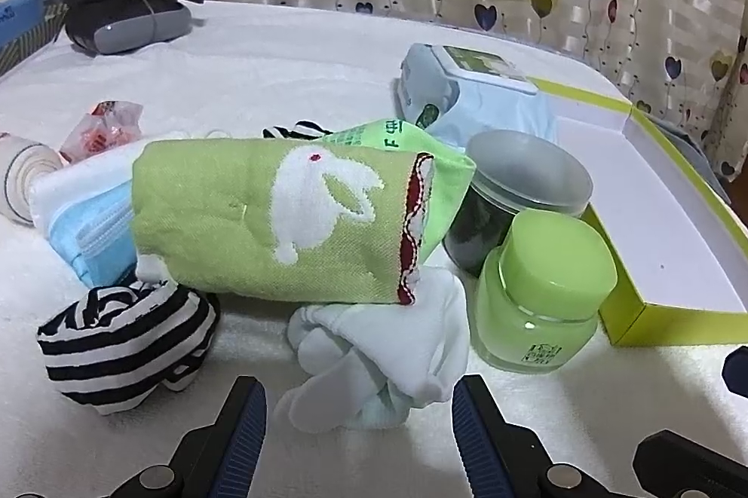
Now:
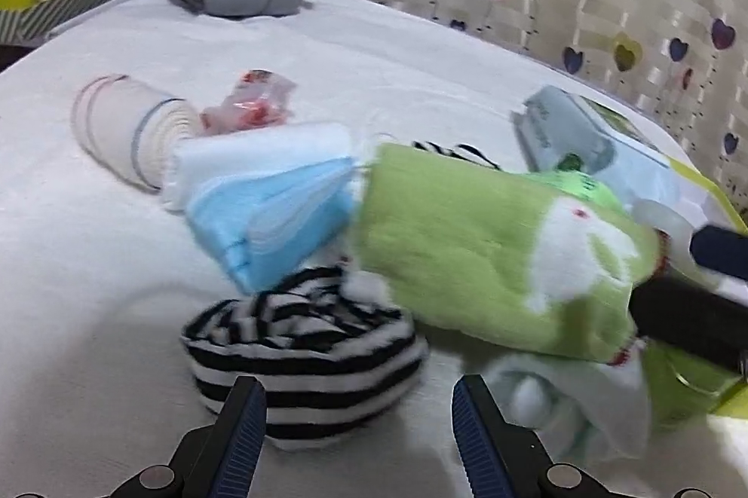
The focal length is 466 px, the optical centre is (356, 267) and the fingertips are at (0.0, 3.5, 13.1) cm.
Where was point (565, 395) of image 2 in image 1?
[348, 341]
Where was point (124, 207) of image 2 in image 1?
[14, 243]
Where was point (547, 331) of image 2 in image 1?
[303, 279]
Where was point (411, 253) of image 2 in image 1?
[163, 231]
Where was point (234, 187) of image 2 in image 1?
[77, 208]
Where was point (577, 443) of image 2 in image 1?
[378, 390]
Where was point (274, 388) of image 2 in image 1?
[85, 362]
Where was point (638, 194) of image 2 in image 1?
[494, 127]
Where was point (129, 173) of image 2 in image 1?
[12, 214]
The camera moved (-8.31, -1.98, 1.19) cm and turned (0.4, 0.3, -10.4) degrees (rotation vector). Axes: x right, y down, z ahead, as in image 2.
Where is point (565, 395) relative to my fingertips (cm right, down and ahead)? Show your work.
In image 1: (348, 341)
Lens distortion: too large to triangulate
Estimated depth ≈ 14.7 cm
Right of the camera ≈ 7.3 cm
Down from the camera ≈ 4.5 cm
From the fingertips = (right, down, depth) - fingertips = (7.3, 4.5, 14.7) - (0.0, 3.5, 13.1) = (7.3, 1.0, 1.6) cm
Between the fingers? no
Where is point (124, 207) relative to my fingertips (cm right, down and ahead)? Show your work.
In image 1: (14, 243)
Lens distortion: too large to triangulate
Estimated depth ≈ 20.7 cm
Right of the camera ≈ -11.4 cm
Down from the camera ≈ -2.9 cm
From the fingertips = (right, down, depth) - fingertips = (-11.4, -2.9, 20.7) - (0.0, 3.5, 13.1) = (-11.4, -6.4, 7.6) cm
Between the fingers? no
